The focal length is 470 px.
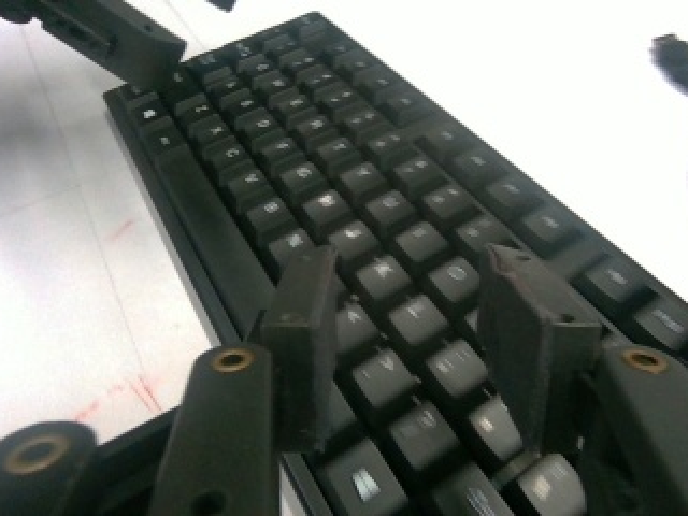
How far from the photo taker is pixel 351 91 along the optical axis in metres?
0.214

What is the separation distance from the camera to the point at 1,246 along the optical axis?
0.655ft

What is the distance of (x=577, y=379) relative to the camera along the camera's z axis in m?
0.070

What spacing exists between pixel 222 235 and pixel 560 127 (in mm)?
165

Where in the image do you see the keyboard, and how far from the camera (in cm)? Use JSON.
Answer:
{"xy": [342, 170], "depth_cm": 18.6}

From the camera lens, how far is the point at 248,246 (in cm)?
16.7

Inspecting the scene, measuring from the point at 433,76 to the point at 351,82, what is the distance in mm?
54

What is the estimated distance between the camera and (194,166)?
0.639 ft

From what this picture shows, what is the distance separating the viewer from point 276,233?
170 millimetres

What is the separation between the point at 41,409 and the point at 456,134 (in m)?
0.179

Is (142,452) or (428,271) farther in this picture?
(428,271)

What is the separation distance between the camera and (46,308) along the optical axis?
17.9 cm

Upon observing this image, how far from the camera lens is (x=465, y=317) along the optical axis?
140 mm

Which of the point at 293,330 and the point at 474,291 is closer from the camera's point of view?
the point at 293,330

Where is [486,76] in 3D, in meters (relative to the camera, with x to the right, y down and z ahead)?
(0.077, -0.098, 0.247)

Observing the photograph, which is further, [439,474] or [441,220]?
[441,220]

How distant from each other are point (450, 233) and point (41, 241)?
168 mm

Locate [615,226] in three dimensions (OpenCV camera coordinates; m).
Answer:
(0.110, -0.013, 0.182)
